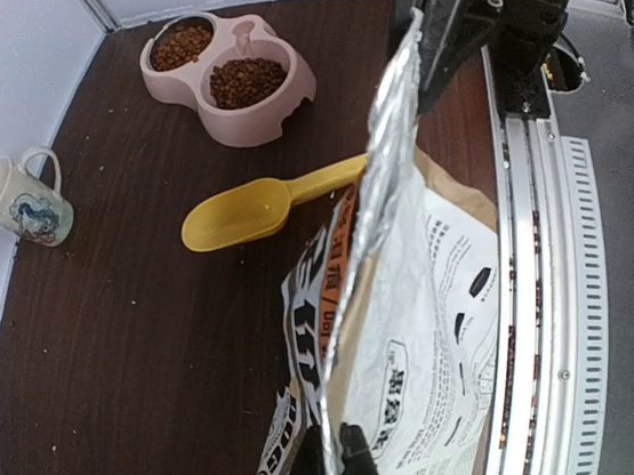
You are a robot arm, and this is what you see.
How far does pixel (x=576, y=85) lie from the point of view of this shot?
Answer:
Looks like 410 millimetres.
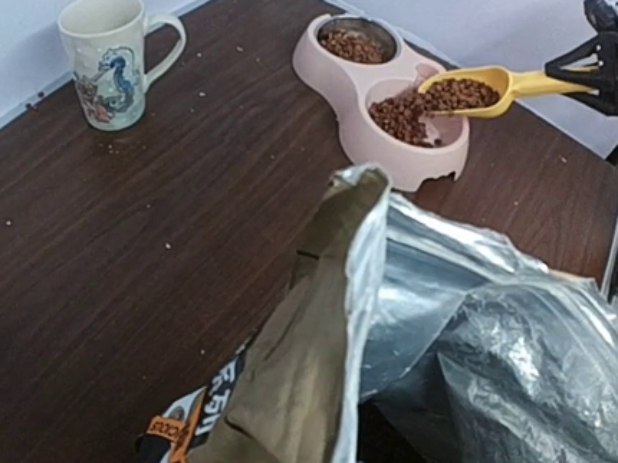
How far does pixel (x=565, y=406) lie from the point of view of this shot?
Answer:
Looks like 156 millimetres.
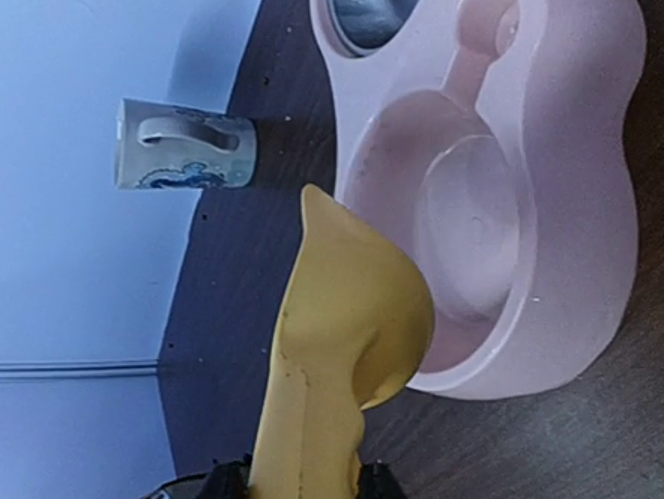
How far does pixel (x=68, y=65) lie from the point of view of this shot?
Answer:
Looks like 514 millimetres.
